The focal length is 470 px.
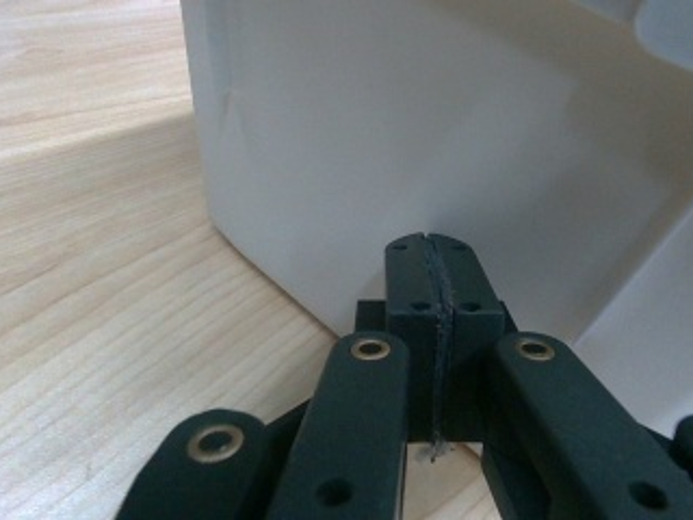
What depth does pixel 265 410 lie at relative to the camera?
0.458ft

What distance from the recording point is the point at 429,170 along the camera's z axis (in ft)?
0.303

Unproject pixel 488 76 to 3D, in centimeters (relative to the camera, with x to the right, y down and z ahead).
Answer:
(2.4, -3.0, 7.6)

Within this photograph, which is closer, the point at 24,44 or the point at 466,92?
the point at 466,92

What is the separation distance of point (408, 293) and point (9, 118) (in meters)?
0.223

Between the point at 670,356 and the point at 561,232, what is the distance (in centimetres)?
2.8

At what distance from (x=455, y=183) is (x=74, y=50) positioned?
268 millimetres

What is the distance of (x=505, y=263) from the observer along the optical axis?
0.090 meters

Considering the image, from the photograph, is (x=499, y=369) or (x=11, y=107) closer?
(x=499, y=369)

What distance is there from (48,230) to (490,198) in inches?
6.37

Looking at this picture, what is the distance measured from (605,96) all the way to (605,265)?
28mm

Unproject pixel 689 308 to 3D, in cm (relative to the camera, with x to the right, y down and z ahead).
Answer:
(5.5, 0.8, 7.1)

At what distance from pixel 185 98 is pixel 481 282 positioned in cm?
21.9

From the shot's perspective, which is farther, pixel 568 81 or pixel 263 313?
pixel 263 313

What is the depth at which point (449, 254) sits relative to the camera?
0.091m

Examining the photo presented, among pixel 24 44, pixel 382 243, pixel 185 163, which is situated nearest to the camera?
pixel 382 243

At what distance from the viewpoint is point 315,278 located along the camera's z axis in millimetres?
154

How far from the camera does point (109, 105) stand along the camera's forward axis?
0.238 metres

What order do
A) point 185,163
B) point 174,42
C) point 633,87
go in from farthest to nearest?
point 174,42 → point 185,163 → point 633,87

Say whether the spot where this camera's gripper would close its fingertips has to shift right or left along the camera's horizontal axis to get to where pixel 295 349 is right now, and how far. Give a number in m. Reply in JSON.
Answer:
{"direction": "left", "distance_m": 0.034}

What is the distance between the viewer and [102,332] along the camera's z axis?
15.1 cm

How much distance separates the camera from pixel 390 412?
0.059 metres

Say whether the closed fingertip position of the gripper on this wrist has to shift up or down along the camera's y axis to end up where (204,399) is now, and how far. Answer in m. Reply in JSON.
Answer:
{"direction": "down", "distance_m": 0.033}

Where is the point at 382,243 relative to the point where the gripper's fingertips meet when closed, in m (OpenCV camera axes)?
(-0.009, -0.012, 0.003)

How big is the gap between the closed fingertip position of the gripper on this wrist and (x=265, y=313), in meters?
0.070

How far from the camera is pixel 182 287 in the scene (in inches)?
6.57

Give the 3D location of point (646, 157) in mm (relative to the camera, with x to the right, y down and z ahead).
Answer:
(44, -15, 65)
